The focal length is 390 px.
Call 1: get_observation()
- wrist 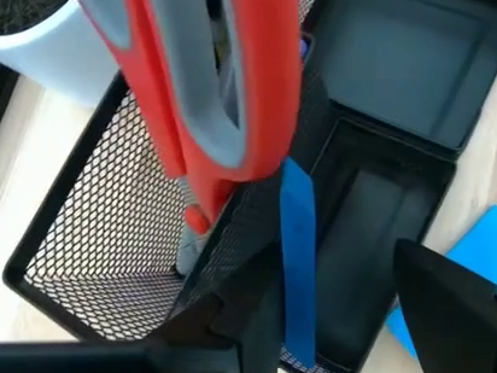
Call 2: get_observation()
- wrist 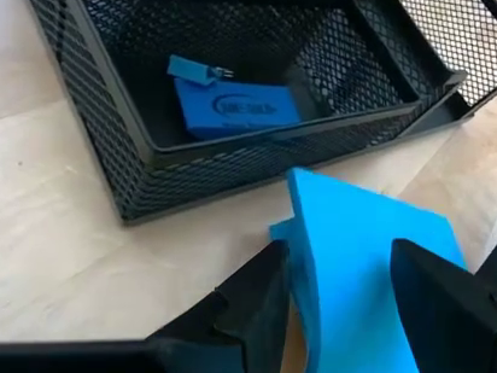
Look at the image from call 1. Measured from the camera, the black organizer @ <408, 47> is nineteen centimetres away.
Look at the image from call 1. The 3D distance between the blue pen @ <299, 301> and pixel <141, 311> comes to seven centimetres.
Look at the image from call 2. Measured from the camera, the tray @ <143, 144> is eight centimetres away.
